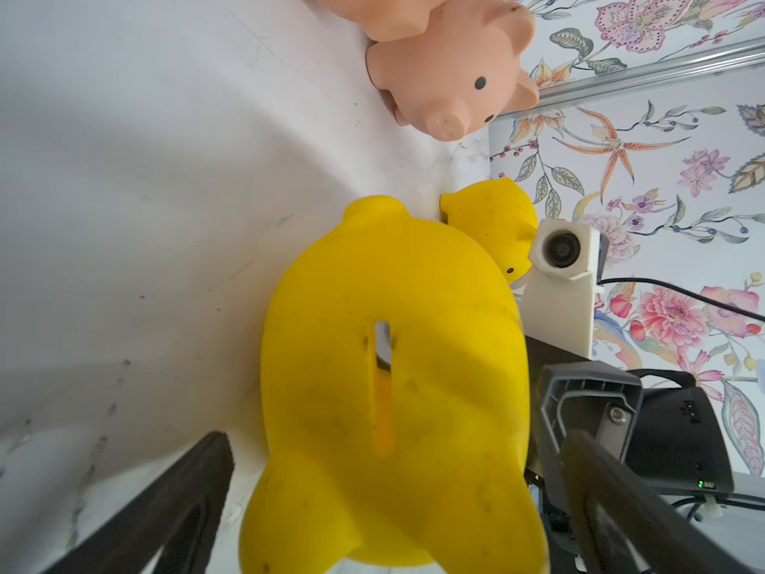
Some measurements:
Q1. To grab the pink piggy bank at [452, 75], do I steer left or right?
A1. right

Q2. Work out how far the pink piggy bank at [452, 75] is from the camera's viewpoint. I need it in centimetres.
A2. 22

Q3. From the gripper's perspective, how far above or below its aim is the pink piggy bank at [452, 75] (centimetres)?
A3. up 8

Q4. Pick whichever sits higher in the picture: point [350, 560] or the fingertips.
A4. the fingertips

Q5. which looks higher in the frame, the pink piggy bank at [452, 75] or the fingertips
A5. the pink piggy bank at [452, 75]

